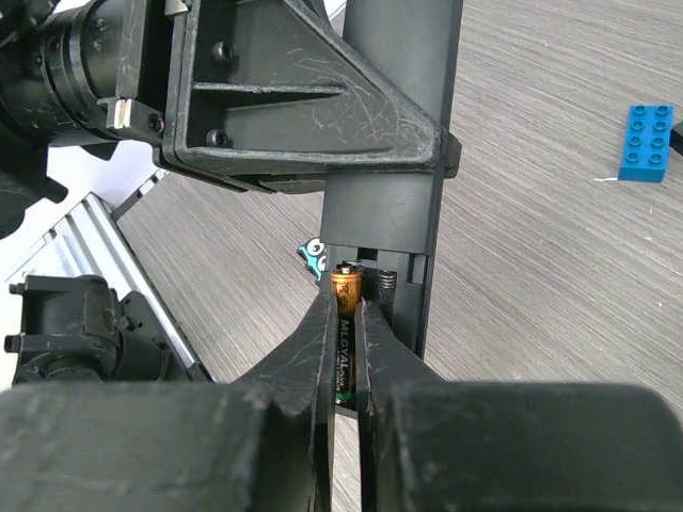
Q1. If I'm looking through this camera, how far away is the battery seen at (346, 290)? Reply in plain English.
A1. The camera is 13.8 cm from the battery seen at (346, 290).

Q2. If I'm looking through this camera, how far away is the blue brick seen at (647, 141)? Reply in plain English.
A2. The camera is 36.1 cm from the blue brick seen at (647, 141).

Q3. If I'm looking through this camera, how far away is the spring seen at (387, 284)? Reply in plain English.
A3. The camera is 14.1 cm from the spring seen at (387, 284).

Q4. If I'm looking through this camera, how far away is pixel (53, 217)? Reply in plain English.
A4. The camera is 64.8 cm from pixel (53, 217).

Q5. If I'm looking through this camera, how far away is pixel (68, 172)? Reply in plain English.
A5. The camera is 62.1 cm from pixel (68, 172).

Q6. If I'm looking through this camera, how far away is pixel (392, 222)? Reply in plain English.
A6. The camera is 13.9 cm from pixel (392, 222).

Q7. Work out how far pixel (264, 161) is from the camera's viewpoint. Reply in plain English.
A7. Looks like 14.5 cm.

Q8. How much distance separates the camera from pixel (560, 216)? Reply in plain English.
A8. Roughly 38.1 cm.

